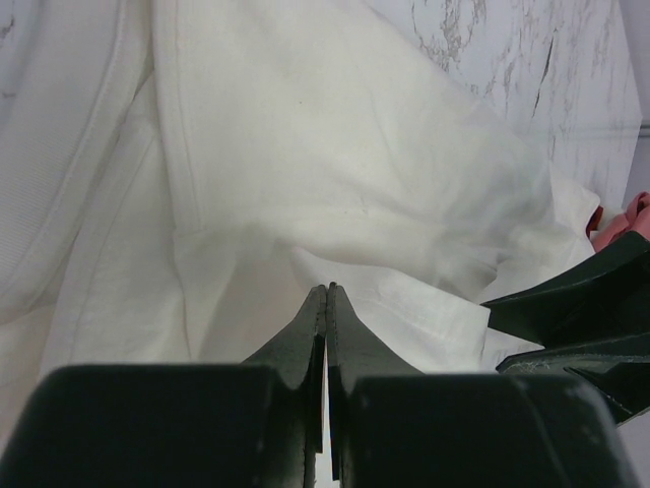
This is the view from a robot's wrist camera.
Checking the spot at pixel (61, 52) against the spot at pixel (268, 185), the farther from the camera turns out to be the spot at pixel (268, 185).
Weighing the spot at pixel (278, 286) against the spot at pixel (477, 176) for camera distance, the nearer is the spot at pixel (278, 286).
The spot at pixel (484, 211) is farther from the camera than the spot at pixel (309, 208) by eleven centimetres.
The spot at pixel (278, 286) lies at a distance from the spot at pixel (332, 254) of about four centimetres.
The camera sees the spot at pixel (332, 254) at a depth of twenty-one centimetres.
